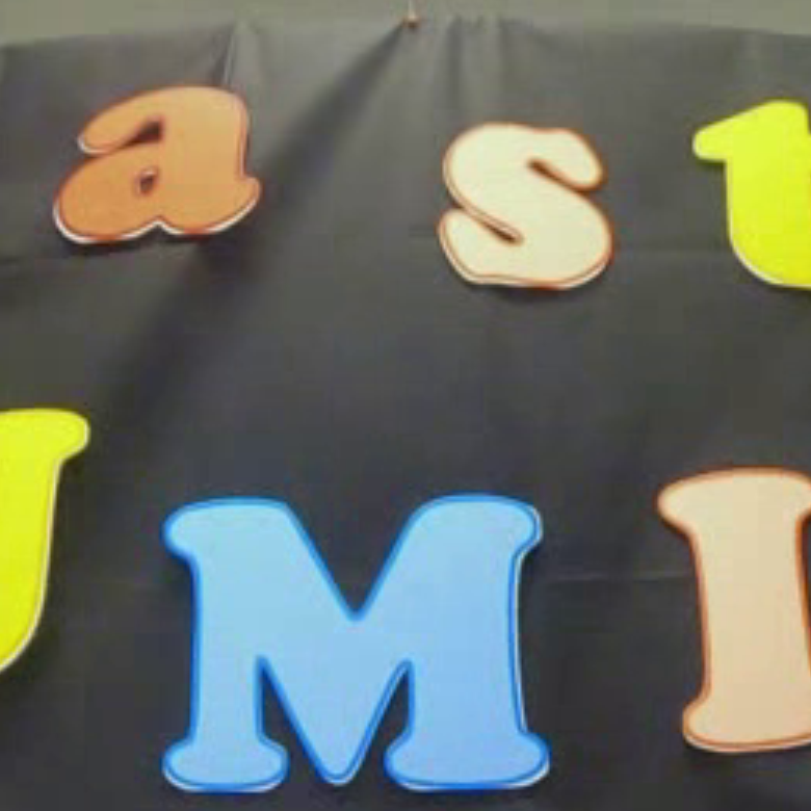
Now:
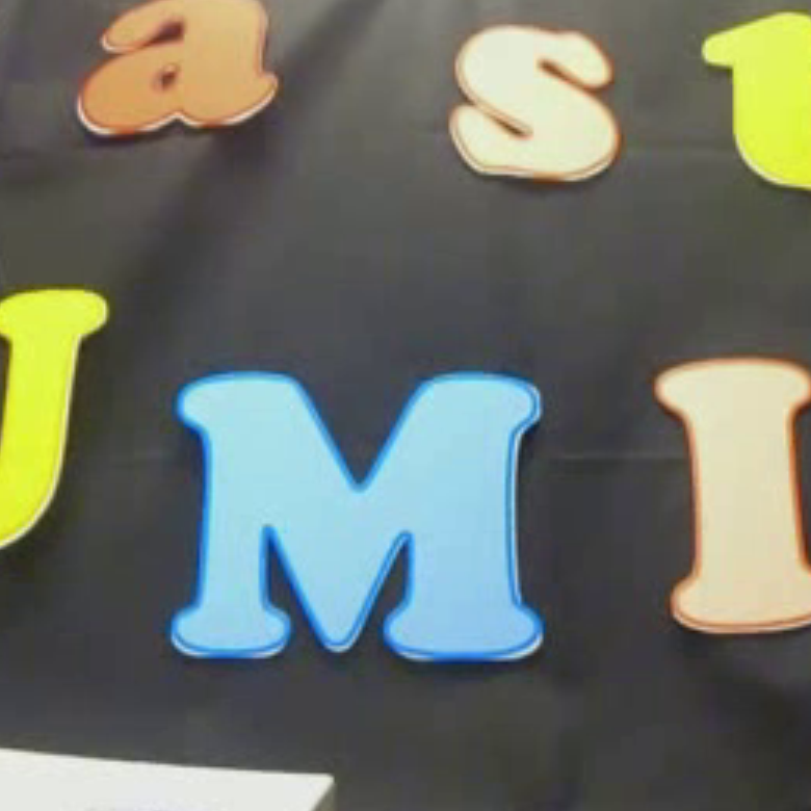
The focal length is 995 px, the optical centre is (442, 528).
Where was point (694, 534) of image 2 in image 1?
[702, 653]
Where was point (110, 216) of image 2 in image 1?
[90, 331]
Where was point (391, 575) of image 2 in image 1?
[391, 705]
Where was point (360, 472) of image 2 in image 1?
[356, 599]
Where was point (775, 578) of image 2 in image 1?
[786, 693]
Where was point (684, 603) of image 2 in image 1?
[694, 723]
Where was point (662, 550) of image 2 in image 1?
[670, 671]
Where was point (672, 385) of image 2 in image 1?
[674, 500]
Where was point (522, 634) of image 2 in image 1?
[528, 762]
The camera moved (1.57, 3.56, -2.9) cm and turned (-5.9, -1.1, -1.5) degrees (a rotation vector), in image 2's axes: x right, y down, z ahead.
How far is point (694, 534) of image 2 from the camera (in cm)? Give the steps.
Match in image 1: (702, 653)
Lens distortion: too large to triangulate
Depth by eye ~ 89.1 cm
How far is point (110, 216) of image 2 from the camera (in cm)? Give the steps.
Match in image 1: (90, 331)
Lens distortion: too large to triangulate
Depth by eye ~ 94.7 cm
